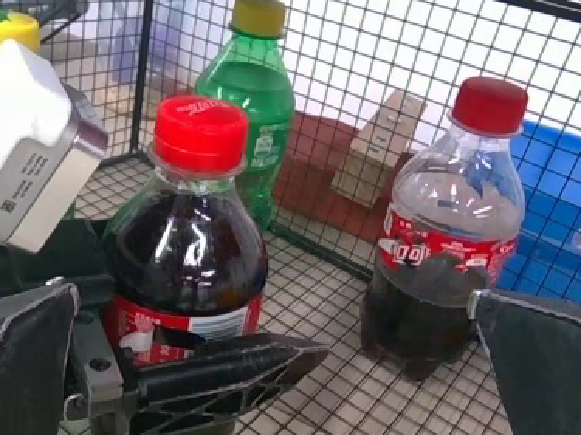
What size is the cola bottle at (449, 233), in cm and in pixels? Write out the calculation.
Physical span ~ 15.8 cm
Opposite edges: (410, 377), (491, 80)
Span in the image = sqrt((491 - 410)**2 + (377 - 80)**2) = 308 px
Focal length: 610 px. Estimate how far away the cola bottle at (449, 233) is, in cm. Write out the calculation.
Distance = focal length * physical span / span in the image = 610 * 15.8 / 308 = 31.3 cm
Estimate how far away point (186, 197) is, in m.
0.20
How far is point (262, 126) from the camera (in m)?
0.35
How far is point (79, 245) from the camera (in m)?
0.20
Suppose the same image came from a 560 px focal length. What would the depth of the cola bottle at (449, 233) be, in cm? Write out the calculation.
Distance = focal length * physical span / span in the image = 560 * 15.8 / 308 = 28.7 cm
